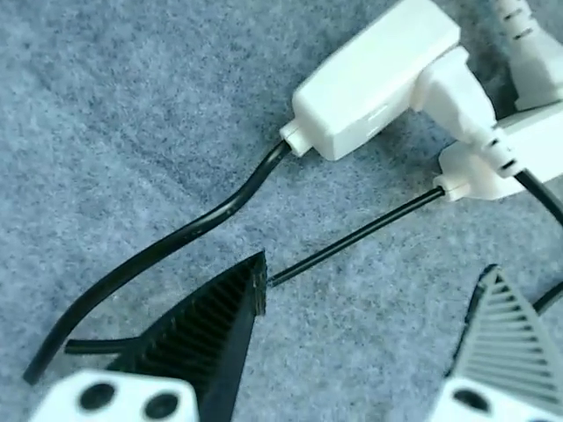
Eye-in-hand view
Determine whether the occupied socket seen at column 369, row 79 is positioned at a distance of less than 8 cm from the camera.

No.

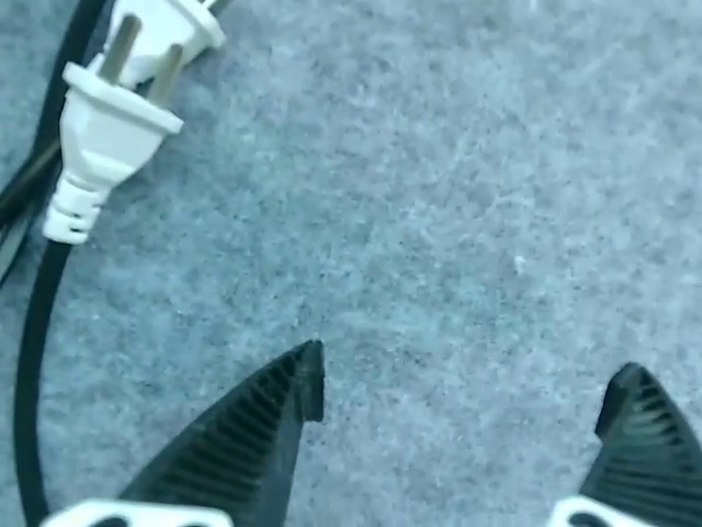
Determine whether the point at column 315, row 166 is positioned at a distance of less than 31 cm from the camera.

Yes.

